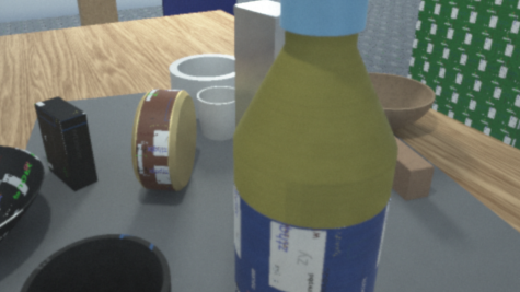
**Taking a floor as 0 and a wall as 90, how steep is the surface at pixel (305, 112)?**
Approx. 63°.

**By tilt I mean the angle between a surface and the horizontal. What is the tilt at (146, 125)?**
Approx. 46°.

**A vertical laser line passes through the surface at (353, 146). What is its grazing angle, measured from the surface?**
Approx. 27°.

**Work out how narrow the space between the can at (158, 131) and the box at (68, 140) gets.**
Approx. 5 centimeters.

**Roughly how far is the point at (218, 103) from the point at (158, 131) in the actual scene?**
Approx. 12 centimeters.

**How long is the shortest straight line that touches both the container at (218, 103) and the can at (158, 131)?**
Approx. 4 centimeters.

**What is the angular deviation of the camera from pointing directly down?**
Approx. 60°.

